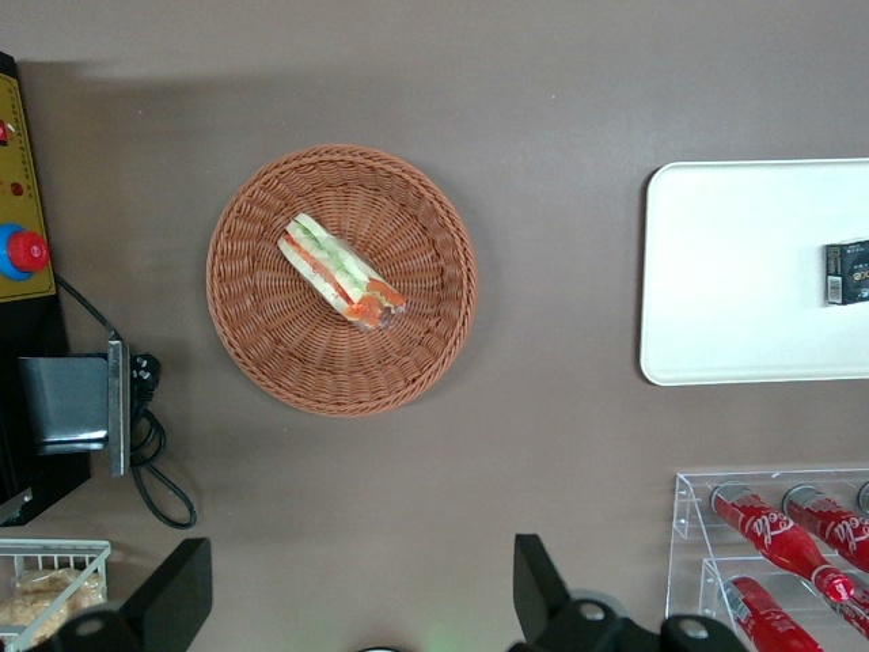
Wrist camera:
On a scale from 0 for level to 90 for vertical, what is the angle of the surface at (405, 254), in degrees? 3
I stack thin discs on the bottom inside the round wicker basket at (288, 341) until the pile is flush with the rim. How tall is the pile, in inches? 1.7
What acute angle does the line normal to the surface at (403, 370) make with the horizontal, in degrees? 40
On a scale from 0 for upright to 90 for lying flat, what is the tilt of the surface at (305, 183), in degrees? 37
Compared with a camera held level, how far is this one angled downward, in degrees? 80
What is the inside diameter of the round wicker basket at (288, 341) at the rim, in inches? 10.8
